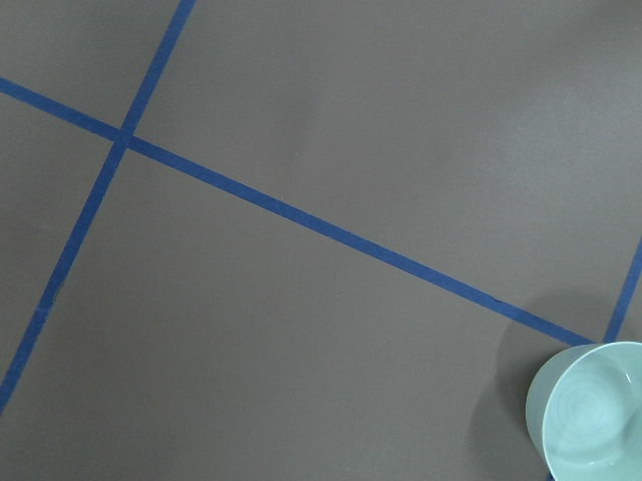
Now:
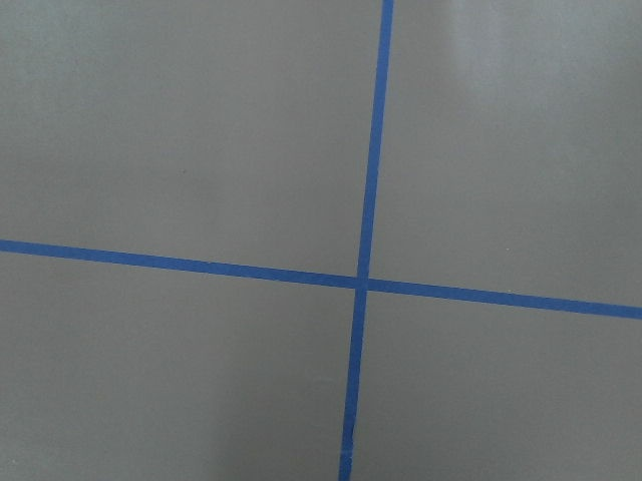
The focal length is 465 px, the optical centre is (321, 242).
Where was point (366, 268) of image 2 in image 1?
[134, 123]
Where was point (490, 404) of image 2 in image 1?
[216, 308]
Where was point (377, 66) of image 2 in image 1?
out of view
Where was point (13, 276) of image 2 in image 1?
out of view
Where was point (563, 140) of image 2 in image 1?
[399, 59]
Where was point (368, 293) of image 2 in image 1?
[127, 150]
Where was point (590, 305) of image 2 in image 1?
[360, 241]
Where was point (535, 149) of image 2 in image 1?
[366, 58]
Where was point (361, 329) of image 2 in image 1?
[104, 186]
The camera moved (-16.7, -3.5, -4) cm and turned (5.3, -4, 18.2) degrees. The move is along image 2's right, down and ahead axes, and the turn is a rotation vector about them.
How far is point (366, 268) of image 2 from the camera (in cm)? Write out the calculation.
Match in image 1: (134, 123)
Lens distortion: small
Corrected for the turn = (134, 123) rotated by (-5.3, 4, -18.2) degrees = (153, 226)
Parallax in x = 153 - 366 = -213 px
Pixels from centre = 153 - 321 = -168 px
Depth = (focal length * move right - pixels from centre * move ahead) / parallax = (465 * (-16.7) - (-168) * (-4)) / (-213) = (-7765.5 - 672) / (-213) = -8437.5 / (-213) = 39.6 cm
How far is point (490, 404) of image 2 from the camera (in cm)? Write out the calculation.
Match in image 1: (216, 308)
Lens distortion: small
Corrected for the turn = (216, 308) rotated by (-5.3, 4, -18.2) degrees = (280, 376)
Parallax in x = 280 - 490 = -210 px
Pixels from centre = 280 - 321 = -41 px
Depth = (focal length * move right - pixels from centre * move ahead) / parallax = (465 * (-16.7) - (-41) * (-4)) / (-210) = (-7765.5 - 164) / (-210) = -7929.5 / (-210) = 37.8 cm
